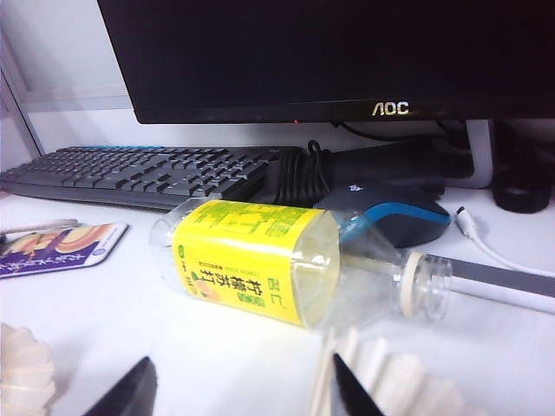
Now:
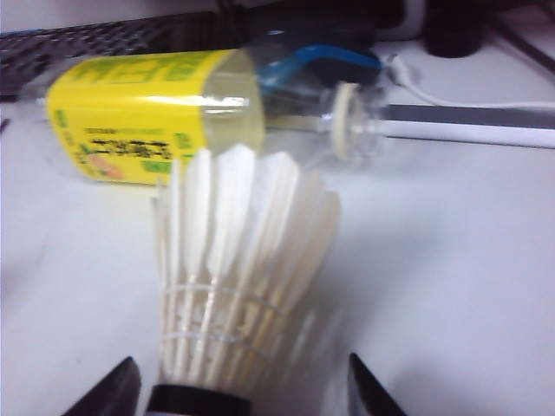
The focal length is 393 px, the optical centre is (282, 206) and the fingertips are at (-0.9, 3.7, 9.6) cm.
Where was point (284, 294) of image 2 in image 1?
out of view
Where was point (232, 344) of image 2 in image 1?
out of view
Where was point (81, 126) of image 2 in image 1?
[195, 259]
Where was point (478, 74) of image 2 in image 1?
[543, 235]
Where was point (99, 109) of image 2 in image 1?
[212, 249]
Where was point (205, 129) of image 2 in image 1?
[293, 278]
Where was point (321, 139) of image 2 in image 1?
[390, 294]
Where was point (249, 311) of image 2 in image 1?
out of view
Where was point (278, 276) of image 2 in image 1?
out of view
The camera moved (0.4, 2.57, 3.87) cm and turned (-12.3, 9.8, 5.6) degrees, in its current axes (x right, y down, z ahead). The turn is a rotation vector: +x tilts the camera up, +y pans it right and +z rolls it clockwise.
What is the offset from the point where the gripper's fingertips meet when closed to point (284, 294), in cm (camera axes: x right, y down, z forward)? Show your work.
Same point in image 1: out of view, so can't triangulate
Depth: about 10.5 cm
Right of the camera = (x - centre x) * depth / focal length = (284 - 282) * 10.5 / 393 = 0.1 cm
Down from the camera = (y - centre y) * depth / focal length = (294 - 206) * 10.5 / 393 = 2.4 cm
Offset = (right, down, depth) - fingertips = (0.1, 2.4, 10.5) - (-0.9, 3.7, 9.6) = (1.0, -1.3, 0.9) cm
Between the fingers? no
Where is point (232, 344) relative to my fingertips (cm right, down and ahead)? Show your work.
Same point in image 1: out of view, so can't triangulate
Depth: about 9.4 cm
Right of the camera = (x - centre x) * depth / focal length = (232 - 282) * 9.4 / 393 = -1.2 cm
Down from the camera = (y - centre y) * depth / focal length = (344 - 206) * 9.4 / 393 = 3.3 cm
Offset = (right, down, depth) - fingertips = (-1.2, 3.3, 9.4) - (-0.9, 3.7, 9.6) = (-0.3, -0.4, -0.2) cm
Between the fingers? yes
